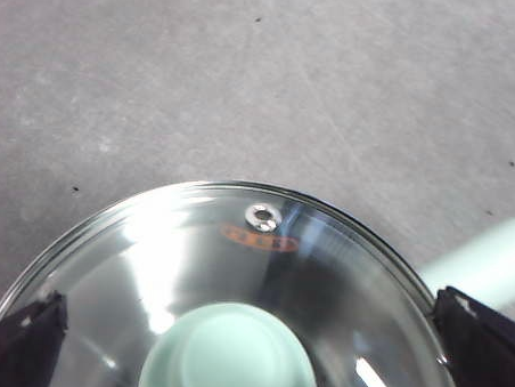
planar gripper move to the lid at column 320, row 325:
Right 1.0in / down 2.0in
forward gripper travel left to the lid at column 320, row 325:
2.4in
